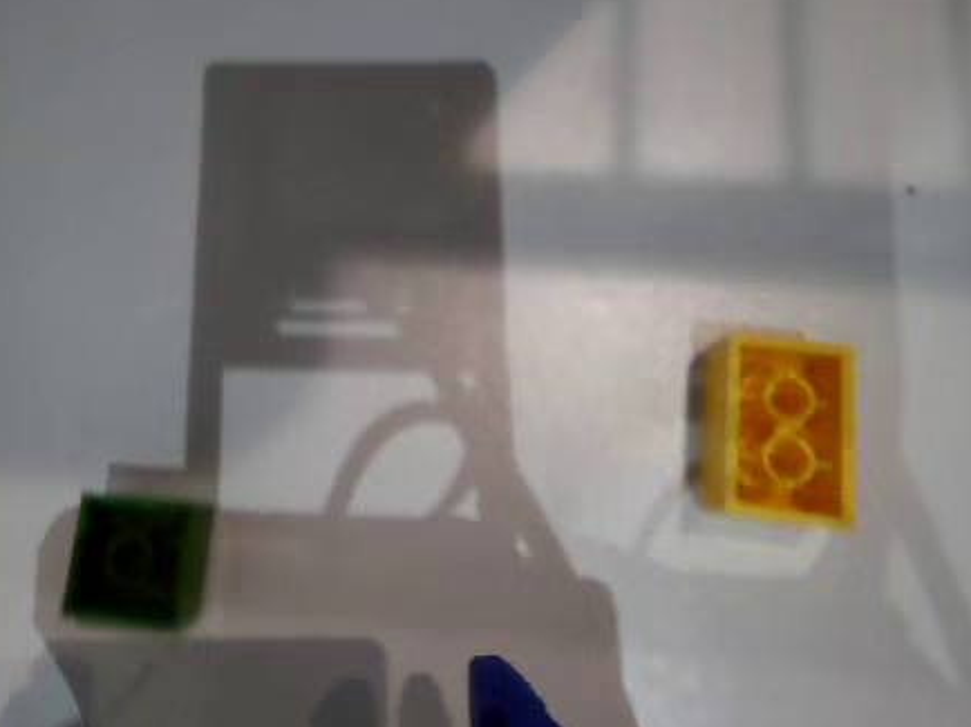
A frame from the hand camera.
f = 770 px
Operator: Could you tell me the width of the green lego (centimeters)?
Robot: I'd say 1.9 cm.
